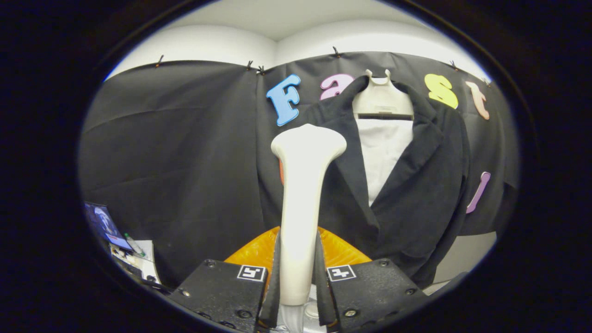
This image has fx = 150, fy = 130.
**Question:** Which is at less depth: the spot at [185, 218] or the spot at [351, 212]? Reply in plain English.
**Answer:** Of the spot at [185, 218] and the spot at [351, 212], the camera is closer to the spot at [351, 212].

**Question:** Check which of the spot at [257, 256] and the spot at [331, 206] is farther from the camera. Reply in plain English.
**Answer:** Comparing the spot at [257, 256] with the spot at [331, 206], the object at greater depth is the spot at [331, 206].

**Question:** For this image, determine the depth of the spot at [367, 233]. Reply in plain English.
**Answer:** The scene depth at the spot at [367, 233] is 26.4 centimeters.

**Question:** distance camera the spot at [353, 232]
Reply in plain English.
**Answer:** From where the picture was taken, the spot at [353, 232] is about 28.3 centimeters away.

**Question:** How far away does the spot at [246, 269] sit from the point where this was shot? Reply in plain English.
**Answer:** The depth of the spot at [246, 269] is 6.0 centimeters.

